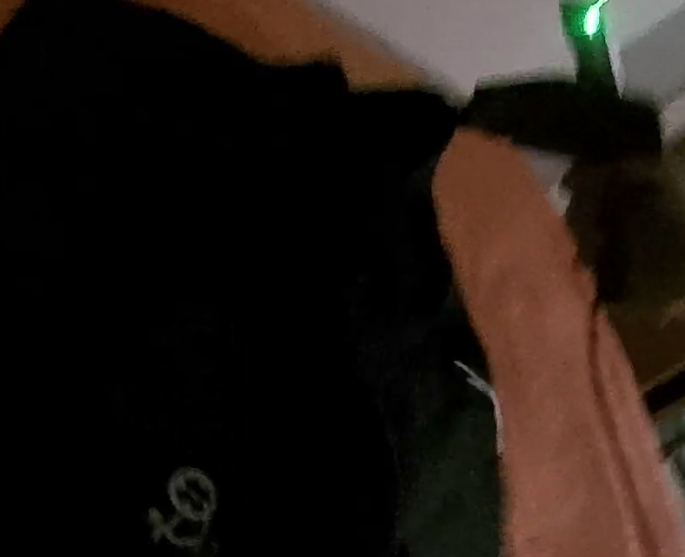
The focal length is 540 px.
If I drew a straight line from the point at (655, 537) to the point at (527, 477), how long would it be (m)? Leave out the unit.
0.244
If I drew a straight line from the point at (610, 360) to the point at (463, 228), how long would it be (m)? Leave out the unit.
0.288
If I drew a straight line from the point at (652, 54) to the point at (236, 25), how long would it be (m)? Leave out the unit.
0.926
